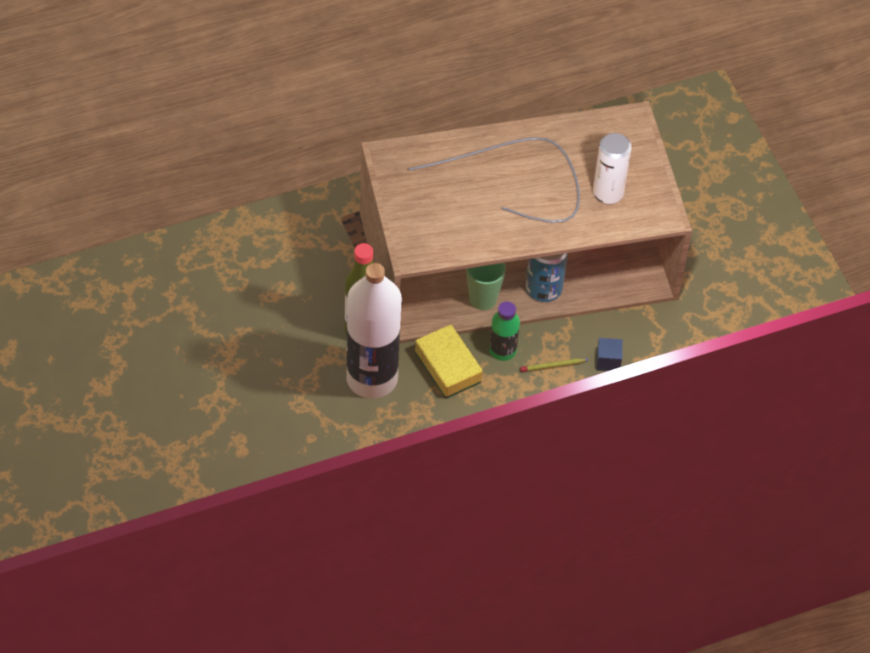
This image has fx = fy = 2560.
**Question:** What's the spatial distance between the cube at x=609, y=354 and the bottle at x=505, y=332?
**Answer:** roughly 0.6 feet

**Question:** I'd like to know the distance between the surface at x=449, y=274 and the sponge at x=449, y=361.
**Answer:** Approximately 0.7 feet.

**Question:** Judging by depth only, is the surface at x=295, y=117 nearer to the viewer than the bottle at x=505, y=332? Return a boolean.
**Answer:** false

**Question:** So how far away from us is the can at x=612, y=168 in this picture?
**Answer:** About 13.9 feet.

**Question:** Between the surface at x=81, y=589 and the can at x=612, y=168, what's the distance?
**Answer:** About 3.8 feet apart.

**Question:** the camera and the sponge at x=449, y=361 less than 20 feet apart? Return a boolean.
**Answer:** true

**Question:** Estimate how far from the lens the cube at x=609, y=354 is.
**Answer:** 14.3 feet.

**Question:** Checking: how far is the surface at x=500, y=117 from my camera right now?
**Answer:** Somewhere near 18.0 feet.

